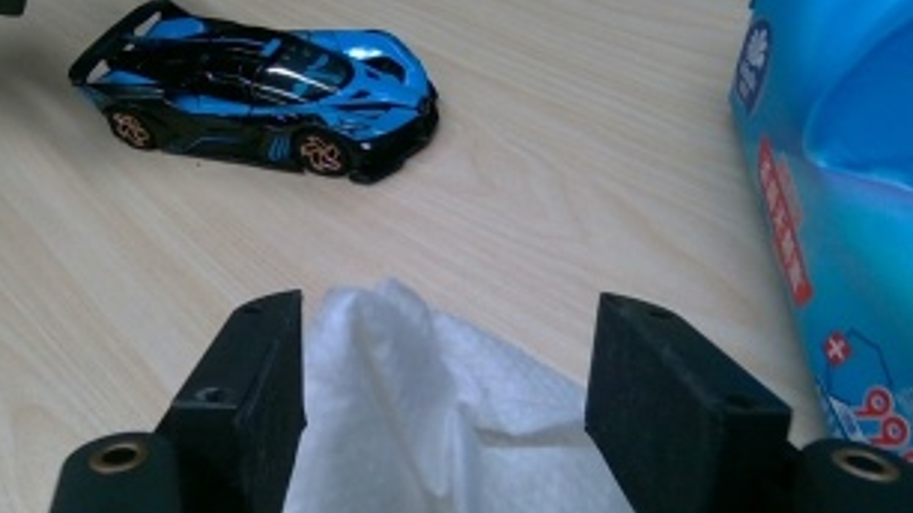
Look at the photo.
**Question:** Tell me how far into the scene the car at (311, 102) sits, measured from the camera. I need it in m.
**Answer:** Around 0.246 meters.

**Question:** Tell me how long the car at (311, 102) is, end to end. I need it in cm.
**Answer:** Around 15.4 centimeters.

